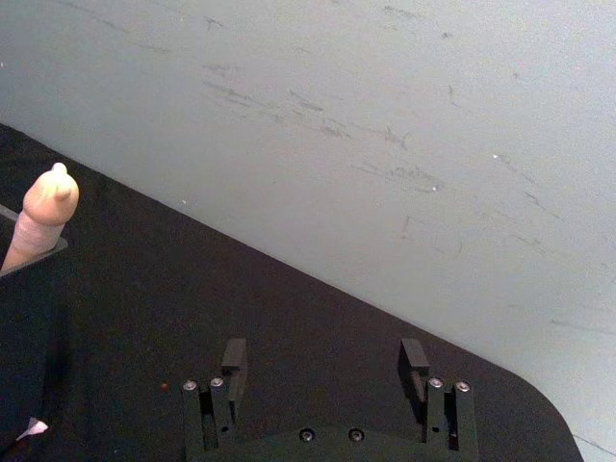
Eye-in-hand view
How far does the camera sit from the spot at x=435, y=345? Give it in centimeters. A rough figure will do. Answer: 41 cm
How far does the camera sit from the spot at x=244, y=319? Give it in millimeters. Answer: 355 mm
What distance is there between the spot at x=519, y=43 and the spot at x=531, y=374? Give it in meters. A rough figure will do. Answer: 0.35 m
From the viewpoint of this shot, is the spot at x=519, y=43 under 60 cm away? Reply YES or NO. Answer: YES
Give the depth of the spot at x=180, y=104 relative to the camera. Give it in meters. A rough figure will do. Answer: 0.43 m
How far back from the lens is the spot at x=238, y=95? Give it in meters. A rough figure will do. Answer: 0.41 m
